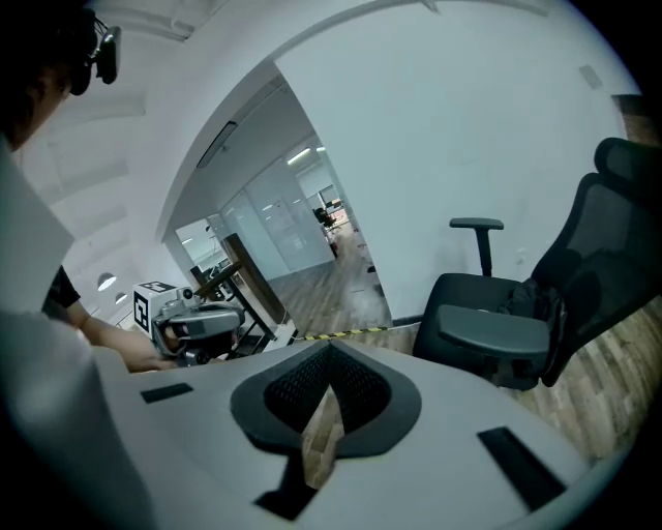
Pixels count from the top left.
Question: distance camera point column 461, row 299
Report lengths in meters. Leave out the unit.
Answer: 0.568

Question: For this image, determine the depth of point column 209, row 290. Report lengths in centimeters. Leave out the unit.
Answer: 112.4

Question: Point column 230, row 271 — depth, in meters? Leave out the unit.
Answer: 1.328

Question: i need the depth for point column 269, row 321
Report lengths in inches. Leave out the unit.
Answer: 72.4

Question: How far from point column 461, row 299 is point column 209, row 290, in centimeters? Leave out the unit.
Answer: 168.7

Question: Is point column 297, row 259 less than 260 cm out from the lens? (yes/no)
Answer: No.

